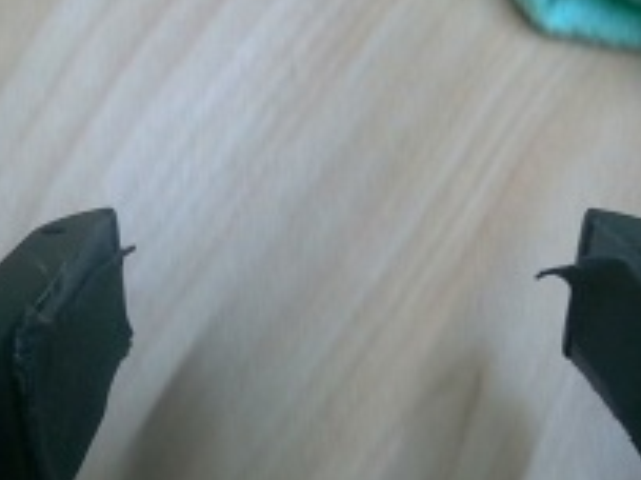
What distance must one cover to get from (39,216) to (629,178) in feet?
0.37

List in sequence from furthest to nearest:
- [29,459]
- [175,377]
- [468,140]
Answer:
1. [468,140]
2. [175,377]
3. [29,459]

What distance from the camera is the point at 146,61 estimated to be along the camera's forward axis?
0.469ft

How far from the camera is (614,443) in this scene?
0.11 m

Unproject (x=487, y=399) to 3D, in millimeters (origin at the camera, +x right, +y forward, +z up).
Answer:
(28, 116, -27)

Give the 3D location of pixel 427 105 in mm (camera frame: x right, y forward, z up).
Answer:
(22, 140, 27)

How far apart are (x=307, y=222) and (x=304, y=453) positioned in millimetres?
42

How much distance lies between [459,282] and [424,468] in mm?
34

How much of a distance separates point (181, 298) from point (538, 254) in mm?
65

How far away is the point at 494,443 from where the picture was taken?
11.3cm

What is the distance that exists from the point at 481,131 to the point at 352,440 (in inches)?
2.61

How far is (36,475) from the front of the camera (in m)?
0.07

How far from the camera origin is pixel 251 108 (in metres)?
0.14

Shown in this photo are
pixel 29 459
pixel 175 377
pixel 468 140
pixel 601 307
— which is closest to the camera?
pixel 29 459

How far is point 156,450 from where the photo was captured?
110 mm

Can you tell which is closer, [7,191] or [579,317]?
[579,317]

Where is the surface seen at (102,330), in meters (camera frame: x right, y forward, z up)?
(-0.029, 0.090, -0.012)

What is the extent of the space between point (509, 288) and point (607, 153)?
0.04 m

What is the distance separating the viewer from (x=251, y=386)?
0.376ft

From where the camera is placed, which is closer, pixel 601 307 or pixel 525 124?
pixel 601 307

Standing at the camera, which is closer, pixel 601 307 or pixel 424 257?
pixel 601 307

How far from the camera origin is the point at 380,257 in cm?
12.6

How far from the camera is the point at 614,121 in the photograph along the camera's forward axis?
14.1 centimetres
